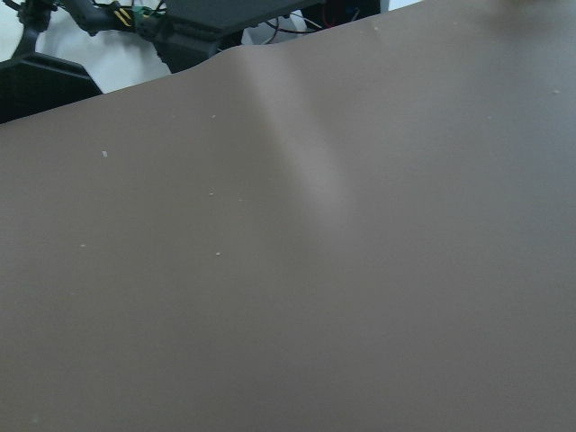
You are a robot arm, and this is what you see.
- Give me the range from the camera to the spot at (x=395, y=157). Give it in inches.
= 15.1
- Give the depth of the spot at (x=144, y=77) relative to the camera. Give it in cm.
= 58.0
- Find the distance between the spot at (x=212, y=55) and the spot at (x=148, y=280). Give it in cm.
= 25.1
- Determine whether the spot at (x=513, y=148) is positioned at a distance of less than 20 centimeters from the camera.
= nope
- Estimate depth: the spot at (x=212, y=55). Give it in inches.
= 17.8
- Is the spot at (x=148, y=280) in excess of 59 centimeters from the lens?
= nope
